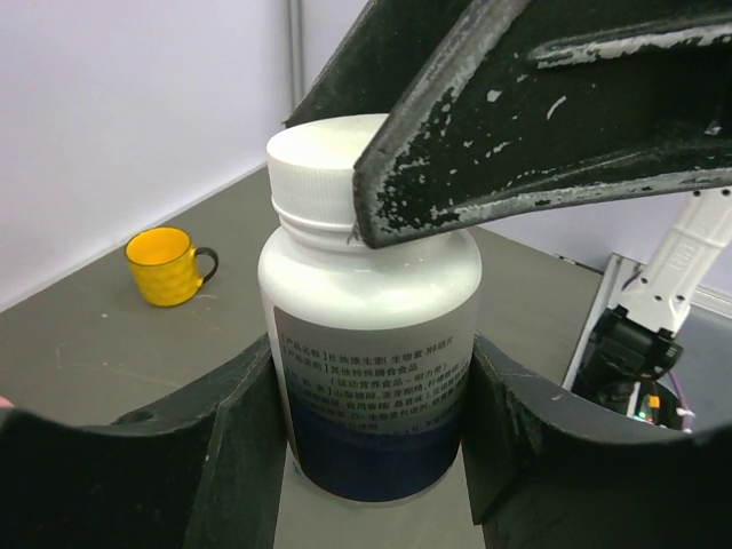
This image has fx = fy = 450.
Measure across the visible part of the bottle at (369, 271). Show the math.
True span ≈ 9.2 cm
Endpoints: (342, 117), (409, 496)
Apparent span = √((409 − 342)² + (496 − 117)²) = 385 px
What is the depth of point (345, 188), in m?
0.074
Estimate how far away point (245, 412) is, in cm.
8.7
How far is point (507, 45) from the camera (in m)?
0.063
